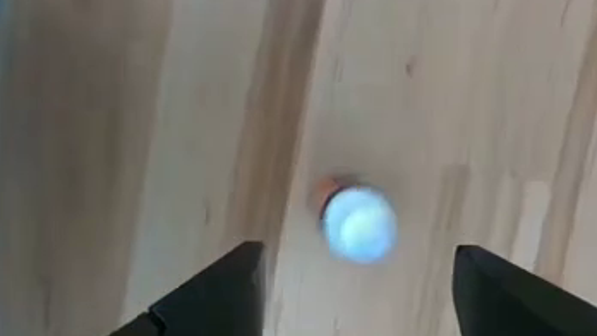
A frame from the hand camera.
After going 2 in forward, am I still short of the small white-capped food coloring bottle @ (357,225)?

No

